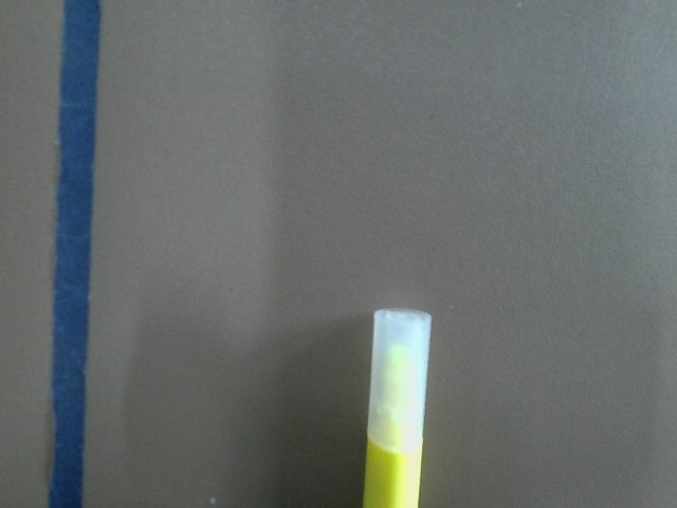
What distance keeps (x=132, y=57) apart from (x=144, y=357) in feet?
0.274

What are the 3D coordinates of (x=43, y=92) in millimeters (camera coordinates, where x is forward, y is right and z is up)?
(133, -81, 44)

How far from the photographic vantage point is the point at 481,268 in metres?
0.141

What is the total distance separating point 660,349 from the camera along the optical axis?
145mm

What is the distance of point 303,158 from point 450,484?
4.19 inches

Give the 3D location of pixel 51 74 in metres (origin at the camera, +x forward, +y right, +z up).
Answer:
(0.132, -0.078, 0.048)

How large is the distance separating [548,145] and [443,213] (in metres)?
0.035

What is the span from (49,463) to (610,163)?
0.185 m

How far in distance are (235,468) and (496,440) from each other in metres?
0.079

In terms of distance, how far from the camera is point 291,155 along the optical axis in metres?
0.136

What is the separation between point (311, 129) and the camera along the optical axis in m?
0.136

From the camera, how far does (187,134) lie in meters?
0.135

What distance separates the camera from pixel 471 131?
0.137 meters

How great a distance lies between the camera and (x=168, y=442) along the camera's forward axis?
144 mm

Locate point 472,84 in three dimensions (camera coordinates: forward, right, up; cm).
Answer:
(13.5, 3.7, 4.7)

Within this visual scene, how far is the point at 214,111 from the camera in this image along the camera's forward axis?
13.5 centimetres

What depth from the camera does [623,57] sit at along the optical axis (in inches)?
5.34

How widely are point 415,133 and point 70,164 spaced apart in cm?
9.6
